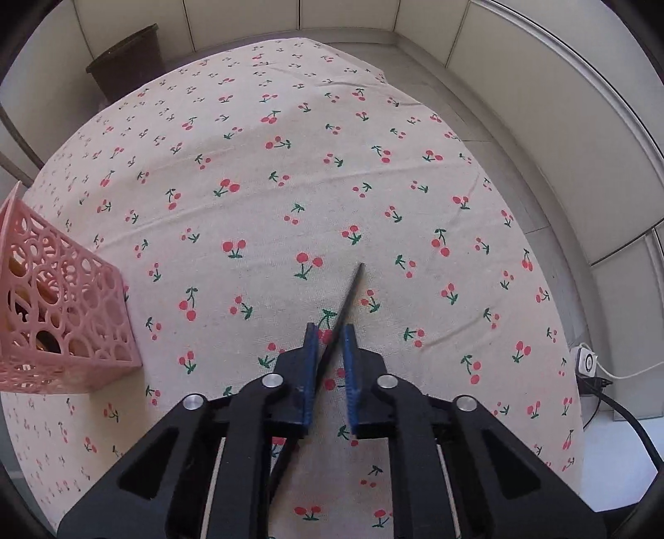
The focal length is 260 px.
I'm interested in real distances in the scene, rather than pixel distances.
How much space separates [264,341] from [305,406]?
0.056 metres

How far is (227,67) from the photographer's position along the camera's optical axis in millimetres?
206

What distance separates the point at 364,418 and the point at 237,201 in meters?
0.137

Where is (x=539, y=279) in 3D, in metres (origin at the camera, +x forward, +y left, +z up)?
(0.143, -0.153, -0.006)

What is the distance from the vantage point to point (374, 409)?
72 millimetres

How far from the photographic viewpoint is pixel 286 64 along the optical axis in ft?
0.672

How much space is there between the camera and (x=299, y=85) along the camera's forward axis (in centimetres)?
18.7

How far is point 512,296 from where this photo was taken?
137 millimetres

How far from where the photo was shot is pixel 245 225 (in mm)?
143

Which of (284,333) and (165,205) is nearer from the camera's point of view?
(284,333)

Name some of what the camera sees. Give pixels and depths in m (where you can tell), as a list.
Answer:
- tablecloth (373, 145): 0.171 m
- black chopstick (350, 291): 0.134 m
- pink holder (62, 314)

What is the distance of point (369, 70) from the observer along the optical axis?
0.271 metres

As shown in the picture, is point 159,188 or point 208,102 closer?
point 159,188

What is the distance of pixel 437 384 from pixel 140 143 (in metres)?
0.289

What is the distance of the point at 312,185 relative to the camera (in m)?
0.154

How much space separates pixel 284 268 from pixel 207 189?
7.8cm

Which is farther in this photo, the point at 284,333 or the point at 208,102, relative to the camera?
the point at 208,102

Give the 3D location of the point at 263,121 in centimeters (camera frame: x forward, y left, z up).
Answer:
(16.6, 5.2, 11.4)
